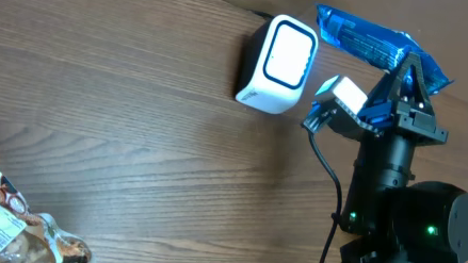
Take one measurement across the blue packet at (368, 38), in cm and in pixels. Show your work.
True size: about 17.4 cm
Edges: (317, 13), (448, 78)
Size in pixels = sqrt((448 - 317)^2 + (78 - 13)^2) = 146 px
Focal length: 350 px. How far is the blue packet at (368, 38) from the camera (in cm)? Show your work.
Distance = focal length * true size / size in pixels = 350 * 17.4 / 146 = 41.7 cm
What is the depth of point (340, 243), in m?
0.633
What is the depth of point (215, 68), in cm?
53.1
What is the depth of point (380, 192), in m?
0.366
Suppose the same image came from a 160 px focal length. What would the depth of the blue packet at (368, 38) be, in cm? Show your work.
Distance = focal length * true size / size in pixels = 160 * 17.4 / 146 = 19.1 cm
